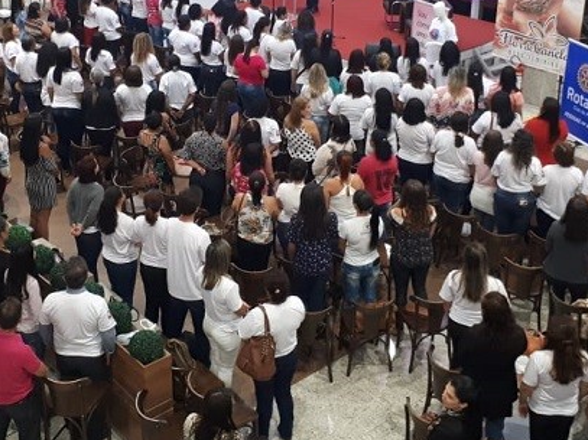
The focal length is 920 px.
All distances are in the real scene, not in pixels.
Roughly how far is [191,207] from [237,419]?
131 centimetres

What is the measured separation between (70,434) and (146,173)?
229 centimetres

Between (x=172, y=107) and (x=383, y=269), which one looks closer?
(x=383, y=269)

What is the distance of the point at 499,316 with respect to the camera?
469cm

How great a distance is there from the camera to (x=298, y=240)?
6009 millimetres

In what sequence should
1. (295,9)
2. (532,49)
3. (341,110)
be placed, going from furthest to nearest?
(295,9) → (532,49) → (341,110)

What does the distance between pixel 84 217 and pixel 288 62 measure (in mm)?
3765

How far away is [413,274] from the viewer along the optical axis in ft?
21.1

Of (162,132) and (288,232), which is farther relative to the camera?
(162,132)

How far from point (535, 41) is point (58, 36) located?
16.8 ft

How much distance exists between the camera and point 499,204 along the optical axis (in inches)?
273

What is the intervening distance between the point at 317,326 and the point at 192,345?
32.5 inches

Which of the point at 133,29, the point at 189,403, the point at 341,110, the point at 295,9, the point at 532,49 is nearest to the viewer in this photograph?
the point at 189,403

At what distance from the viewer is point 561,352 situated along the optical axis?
4685mm

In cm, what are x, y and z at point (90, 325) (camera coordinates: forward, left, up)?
(515, 114, -59)

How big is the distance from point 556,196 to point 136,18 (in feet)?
23.1

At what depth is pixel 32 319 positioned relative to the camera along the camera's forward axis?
18.0 ft

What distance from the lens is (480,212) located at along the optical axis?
23.9 ft

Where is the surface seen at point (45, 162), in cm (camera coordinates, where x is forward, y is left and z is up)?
(699, 191, 44)

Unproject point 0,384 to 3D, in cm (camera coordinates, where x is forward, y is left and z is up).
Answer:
(496, 158, -89)

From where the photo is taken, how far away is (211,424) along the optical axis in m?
4.10

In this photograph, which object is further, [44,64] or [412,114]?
[44,64]

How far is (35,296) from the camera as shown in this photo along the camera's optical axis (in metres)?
5.34
